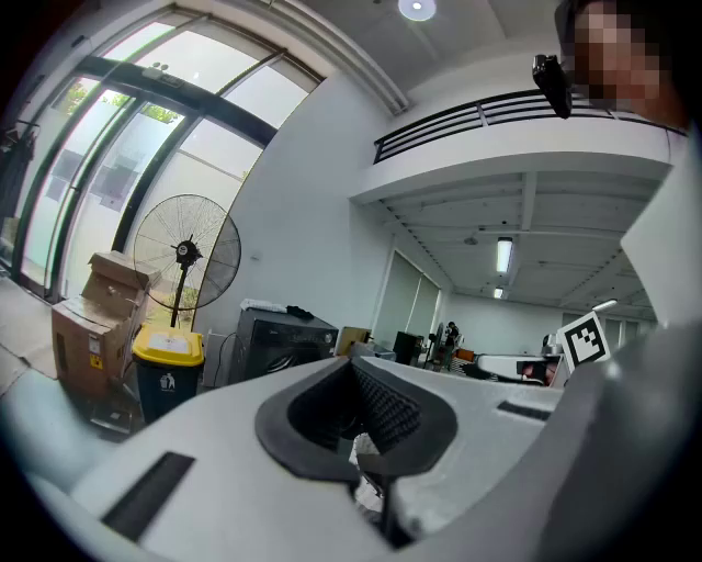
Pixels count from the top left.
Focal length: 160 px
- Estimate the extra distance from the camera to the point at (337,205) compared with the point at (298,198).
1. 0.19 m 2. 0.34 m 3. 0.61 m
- 2
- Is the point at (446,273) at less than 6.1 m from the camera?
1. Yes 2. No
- 1
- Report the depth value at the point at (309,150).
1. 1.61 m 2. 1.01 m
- 1
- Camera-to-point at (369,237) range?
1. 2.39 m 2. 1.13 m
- 1
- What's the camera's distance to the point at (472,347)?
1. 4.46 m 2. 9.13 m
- 1
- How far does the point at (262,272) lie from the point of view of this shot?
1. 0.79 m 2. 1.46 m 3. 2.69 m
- 2
